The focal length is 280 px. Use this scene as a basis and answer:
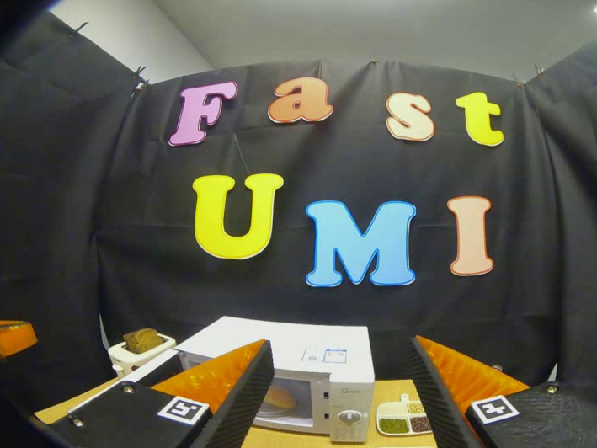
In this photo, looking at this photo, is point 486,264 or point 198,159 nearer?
point 486,264

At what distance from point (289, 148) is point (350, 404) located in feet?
2.741

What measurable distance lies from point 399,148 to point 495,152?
1.299 feet

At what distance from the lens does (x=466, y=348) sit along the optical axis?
69.2 centimetres

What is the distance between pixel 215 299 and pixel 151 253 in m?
0.310

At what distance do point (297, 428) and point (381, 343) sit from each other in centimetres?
43.2

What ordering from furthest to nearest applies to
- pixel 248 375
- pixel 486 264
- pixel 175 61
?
1. pixel 175 61
2. pixel 486 264
3. pixel 248 375

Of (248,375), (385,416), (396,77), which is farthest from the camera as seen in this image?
(396,77)

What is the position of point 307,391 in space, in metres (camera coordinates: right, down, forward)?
(0.004, 0.430, 0.502)

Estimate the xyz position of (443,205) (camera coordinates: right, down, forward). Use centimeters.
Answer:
(46.7, -7.0, 78.1)

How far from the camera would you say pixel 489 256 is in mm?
731

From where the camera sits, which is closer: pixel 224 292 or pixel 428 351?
pixel 428 351

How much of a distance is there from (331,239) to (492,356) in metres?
0.771

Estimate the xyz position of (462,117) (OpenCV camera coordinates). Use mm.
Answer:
(610, -477, 814)

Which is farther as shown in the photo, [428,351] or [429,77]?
[429,77]

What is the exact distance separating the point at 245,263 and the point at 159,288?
36.6 cm

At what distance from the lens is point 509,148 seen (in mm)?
763

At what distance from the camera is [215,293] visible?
2.771 ft

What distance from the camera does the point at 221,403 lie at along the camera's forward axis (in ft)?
0.262

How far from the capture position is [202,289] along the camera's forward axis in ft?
2.794

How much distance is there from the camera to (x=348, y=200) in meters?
0.826

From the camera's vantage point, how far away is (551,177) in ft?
2.063

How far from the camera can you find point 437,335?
72.0 cm
